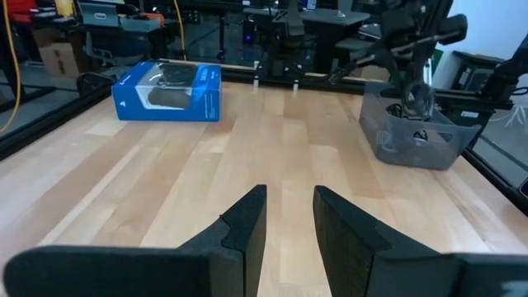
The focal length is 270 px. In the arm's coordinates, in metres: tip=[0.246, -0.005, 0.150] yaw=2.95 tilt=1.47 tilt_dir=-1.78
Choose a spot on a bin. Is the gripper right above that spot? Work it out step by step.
Bin: at (412, 136)
Where the gripper would land: below the picture
Offset right in the picture ≈ 0.221 m
Offset up in the picture ≈ 0.281 m
Picture right, in the arm's axes = (cos(yaw), sin(yaw)) = (cos(2.95), sin(2.95)) = (-0.982, 0.190)
Picture up, in the arm's axes = (-sin(yaw), cos(yaw)) = (-0.190, -0.982)
Move = offset right * picture right + offset up * picture up = 0.221 * (-0.982, 0.190) + 0.281 * (-0.190, -0.982) = (-0.270, -0.234) m
Target = tip + move = (0.246, -0.005) + (-0.270, -0.234) = (-0.024, -0.239) m
Length of the move = sqrt((-0.270)^2 + (-0.234)^2) = 0.357 m
Lined up (within 0.02 m)? 0.357 >= 0.02, so no
